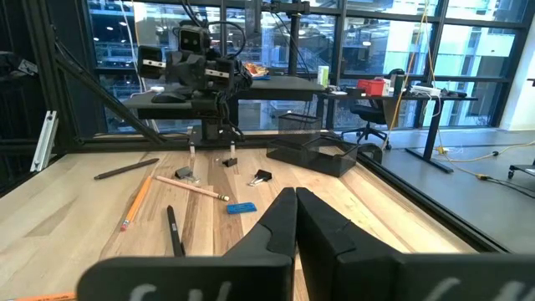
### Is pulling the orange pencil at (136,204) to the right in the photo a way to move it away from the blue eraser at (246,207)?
No.

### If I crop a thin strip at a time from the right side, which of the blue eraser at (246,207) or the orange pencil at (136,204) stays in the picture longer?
The orange pencil.

